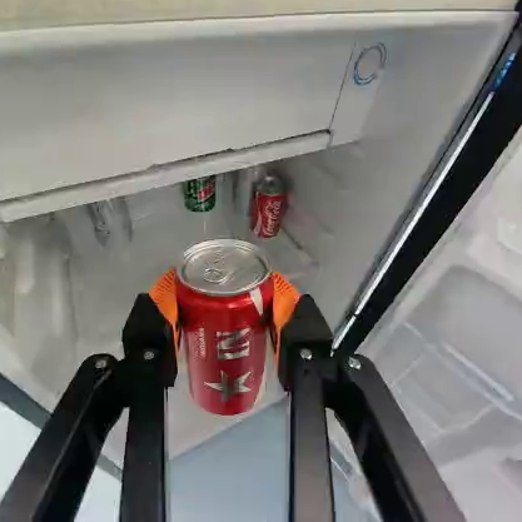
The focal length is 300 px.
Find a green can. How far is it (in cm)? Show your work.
Location: (198, 195)
Edges: (183, 194), (215, 194)
Apparent span = 215 − 183 = 32 px
Physical span ≈ 6.4 cm
Distance = focal length × physical span ÷ apparent span = 300 × 6.4 ÷ 32 = 60.0 cm
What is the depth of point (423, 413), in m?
0.356
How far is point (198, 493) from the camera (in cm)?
61.0
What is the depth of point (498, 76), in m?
0.236
